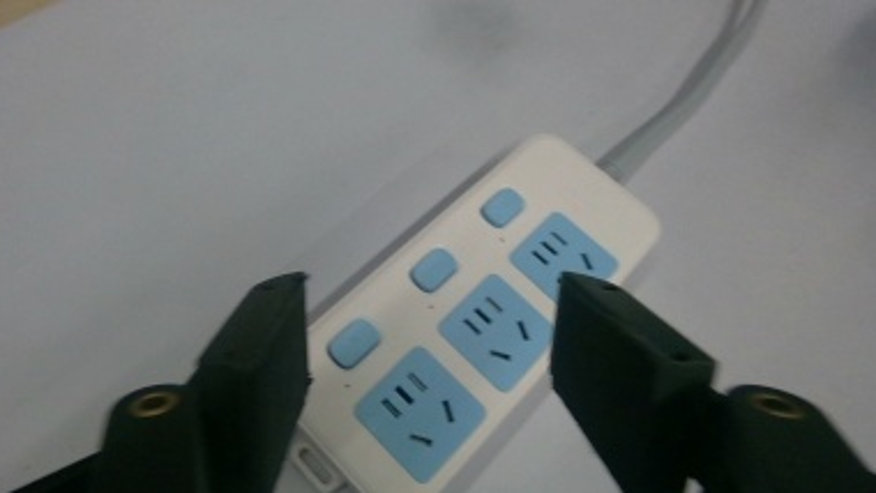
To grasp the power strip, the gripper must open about 2.8 in.
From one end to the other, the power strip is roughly 6.8 in.
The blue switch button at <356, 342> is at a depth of 7.0 in.
